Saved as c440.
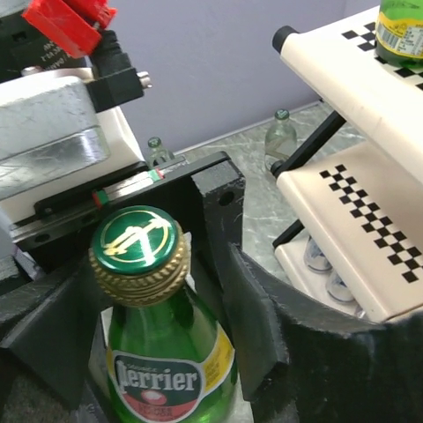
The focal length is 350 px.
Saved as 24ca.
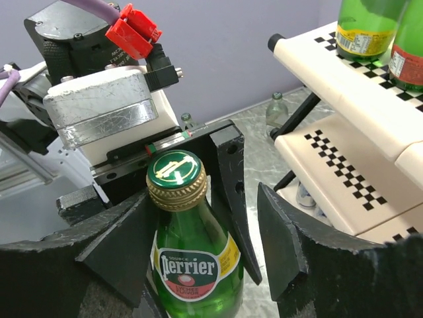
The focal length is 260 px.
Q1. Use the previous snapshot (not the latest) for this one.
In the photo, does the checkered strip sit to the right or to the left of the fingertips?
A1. Right.

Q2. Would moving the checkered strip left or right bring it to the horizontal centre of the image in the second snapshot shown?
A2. Left.

